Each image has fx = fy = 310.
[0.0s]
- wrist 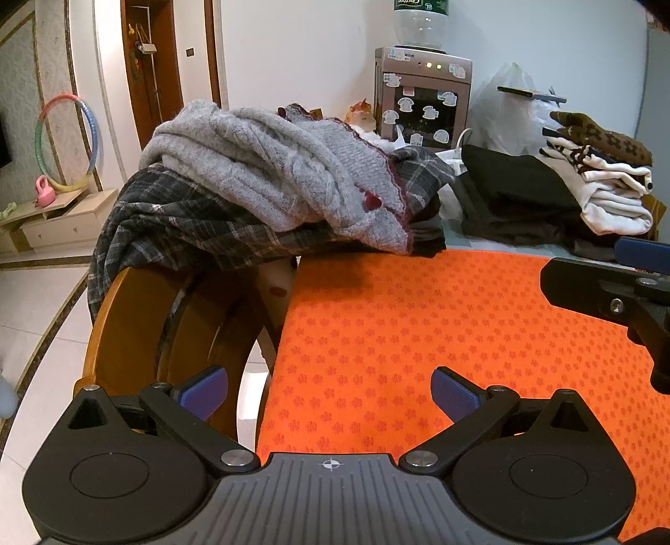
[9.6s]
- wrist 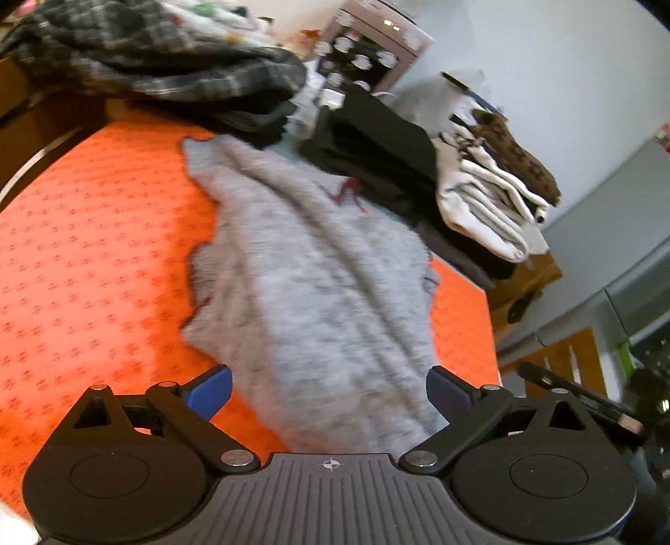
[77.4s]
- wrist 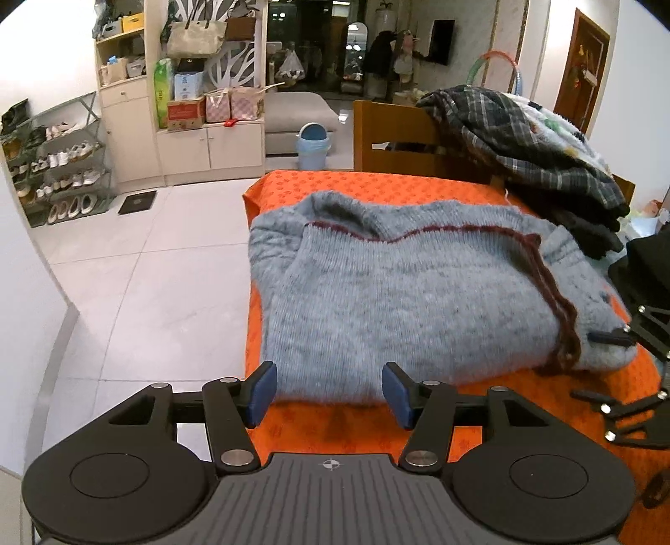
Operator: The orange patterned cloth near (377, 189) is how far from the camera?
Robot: 52.7 centimeters
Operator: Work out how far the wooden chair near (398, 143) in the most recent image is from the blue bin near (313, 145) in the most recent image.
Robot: 162.8 centimeters
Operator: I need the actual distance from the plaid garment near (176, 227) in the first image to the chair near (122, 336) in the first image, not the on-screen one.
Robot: 13.2 centimeters
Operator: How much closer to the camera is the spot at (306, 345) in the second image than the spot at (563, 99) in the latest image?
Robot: 184.8 centimeters
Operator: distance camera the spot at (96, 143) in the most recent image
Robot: 156.1 centimeters
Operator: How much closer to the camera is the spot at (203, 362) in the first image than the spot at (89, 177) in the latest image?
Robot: 120.0 centimeters
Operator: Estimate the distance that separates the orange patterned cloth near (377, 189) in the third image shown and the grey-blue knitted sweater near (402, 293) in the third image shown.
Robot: 31.9 centimeters
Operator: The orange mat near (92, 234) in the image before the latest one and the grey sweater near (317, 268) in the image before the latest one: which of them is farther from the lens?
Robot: the orange mat
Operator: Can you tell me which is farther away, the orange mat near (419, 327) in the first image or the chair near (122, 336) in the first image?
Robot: the orange mat
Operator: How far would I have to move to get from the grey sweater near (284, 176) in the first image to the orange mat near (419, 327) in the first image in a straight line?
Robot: 25.4 centimeters
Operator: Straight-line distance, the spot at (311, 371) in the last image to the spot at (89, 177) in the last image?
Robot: 242.6 centimeters
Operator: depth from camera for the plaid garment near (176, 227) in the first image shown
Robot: 30.3 centimeters
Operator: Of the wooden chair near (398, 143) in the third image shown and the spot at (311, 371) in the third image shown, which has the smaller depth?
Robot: the spot at (311, 371) in the third image shown
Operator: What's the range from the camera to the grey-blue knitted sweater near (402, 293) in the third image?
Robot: 26.7 centimeters
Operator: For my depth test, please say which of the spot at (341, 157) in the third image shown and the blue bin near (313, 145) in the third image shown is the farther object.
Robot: the spot at (341, 157) in the third image shown
